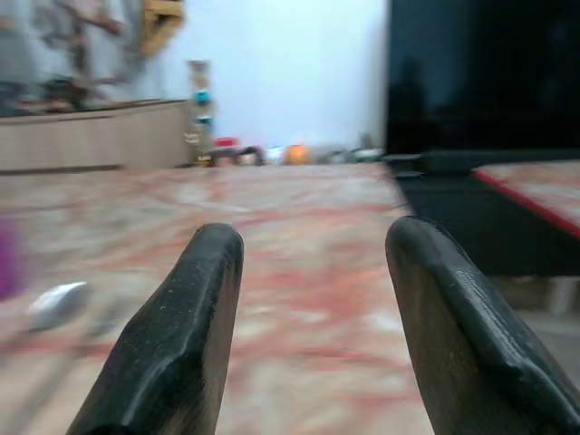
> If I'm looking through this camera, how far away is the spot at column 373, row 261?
44.2 cm
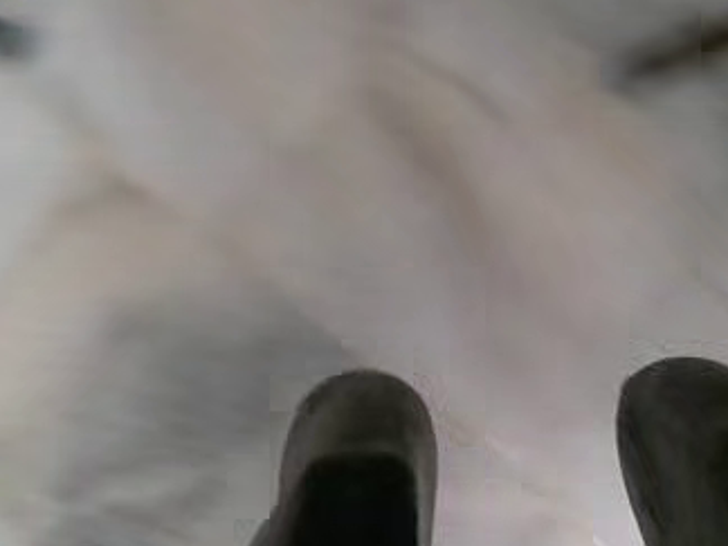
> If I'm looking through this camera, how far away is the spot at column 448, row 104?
70.5 cm
